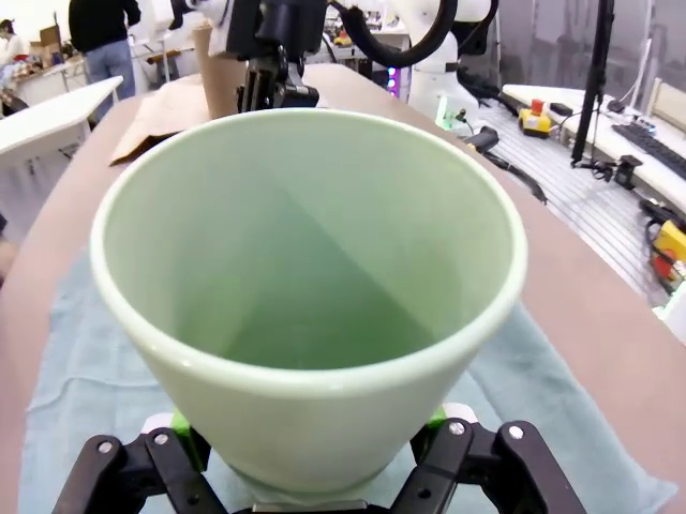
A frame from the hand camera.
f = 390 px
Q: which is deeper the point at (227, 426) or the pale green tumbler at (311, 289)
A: the pale green tumbler at (311, 289)
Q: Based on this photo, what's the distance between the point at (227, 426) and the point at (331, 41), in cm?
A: about 256.6cm
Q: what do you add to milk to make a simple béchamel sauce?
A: butter and flour
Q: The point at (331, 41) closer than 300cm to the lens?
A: yes
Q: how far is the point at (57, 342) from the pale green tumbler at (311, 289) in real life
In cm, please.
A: about 25.1cm
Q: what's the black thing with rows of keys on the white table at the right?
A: it's a computer keyboard.
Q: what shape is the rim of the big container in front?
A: the rim is round.
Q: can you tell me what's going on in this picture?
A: a gripper is around a pale green cup on a light blue cloth, with robot arms, white tables and people in a workspace behind it.
